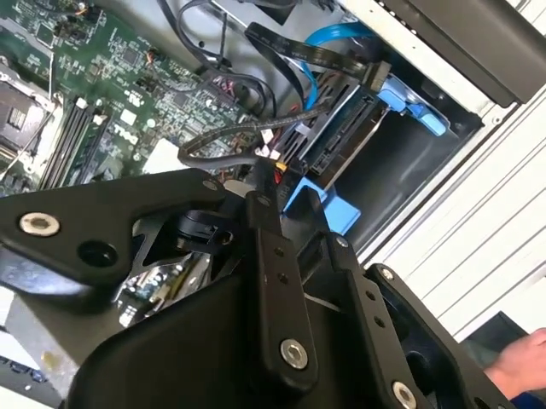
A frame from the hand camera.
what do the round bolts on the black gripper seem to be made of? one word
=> metal
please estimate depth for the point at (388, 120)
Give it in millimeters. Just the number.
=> 314
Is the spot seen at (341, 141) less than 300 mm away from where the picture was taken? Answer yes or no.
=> yes
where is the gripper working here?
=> it's over an opened desktop computer case with its insides showing.
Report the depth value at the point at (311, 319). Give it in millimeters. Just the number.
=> 86
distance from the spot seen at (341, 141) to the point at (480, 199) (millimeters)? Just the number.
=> 261
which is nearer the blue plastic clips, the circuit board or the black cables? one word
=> cables
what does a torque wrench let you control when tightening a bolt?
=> how tightly it's turned
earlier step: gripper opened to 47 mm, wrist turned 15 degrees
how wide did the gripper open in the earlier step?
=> the gripper opened to 47 mm.
